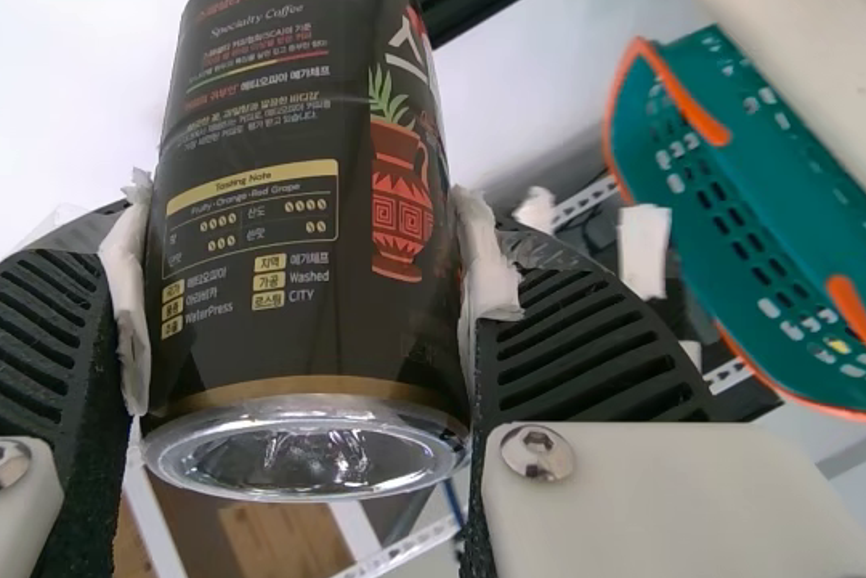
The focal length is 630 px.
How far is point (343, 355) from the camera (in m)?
0.09
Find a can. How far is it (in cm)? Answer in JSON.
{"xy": [302, 267], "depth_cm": 9.0}
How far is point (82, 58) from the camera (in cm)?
45.7
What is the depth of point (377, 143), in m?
0.10
